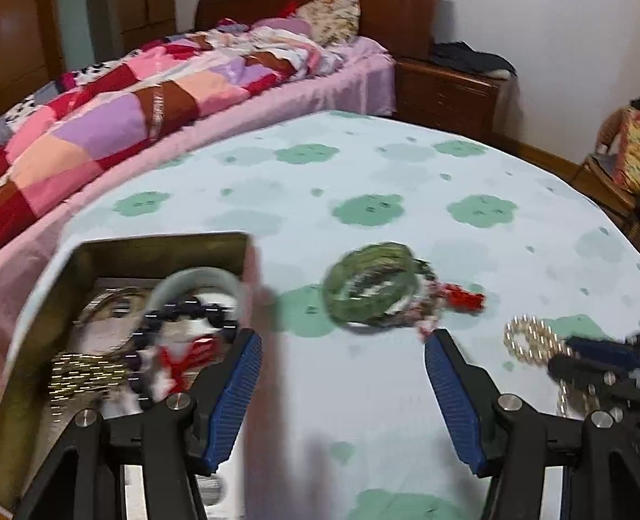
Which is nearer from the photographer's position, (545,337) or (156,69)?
(545,337)

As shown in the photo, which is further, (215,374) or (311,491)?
(311,491)

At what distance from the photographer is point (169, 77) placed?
899 millimetres

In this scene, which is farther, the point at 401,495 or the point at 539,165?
the point at 539,165

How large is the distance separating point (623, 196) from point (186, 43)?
1.71 meters

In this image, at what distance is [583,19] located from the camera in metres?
0.91

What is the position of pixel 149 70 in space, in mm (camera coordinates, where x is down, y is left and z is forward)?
(-661, 621, 944)

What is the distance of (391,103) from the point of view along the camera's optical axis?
4.858 ft

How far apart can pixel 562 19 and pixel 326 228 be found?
1771mm

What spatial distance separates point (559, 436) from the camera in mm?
59

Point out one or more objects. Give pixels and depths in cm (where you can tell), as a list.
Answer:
- green bangle (371, 285)
- dark bead bracelet (188, 309)
- patchwork quilt (131, 113): 72.7 cm
- open tin (28, 336)
- wooden nightstand (448, 96): 132.0 cm

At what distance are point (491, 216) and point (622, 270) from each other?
0.457 ft

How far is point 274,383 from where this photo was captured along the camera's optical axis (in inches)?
7.13

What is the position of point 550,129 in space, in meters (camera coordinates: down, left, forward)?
(-0.695, -1.223, 1.382)

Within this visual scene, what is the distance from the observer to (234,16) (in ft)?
6.18

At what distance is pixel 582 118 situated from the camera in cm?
122.8

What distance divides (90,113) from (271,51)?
30.40 inches

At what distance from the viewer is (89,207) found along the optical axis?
0.31 m
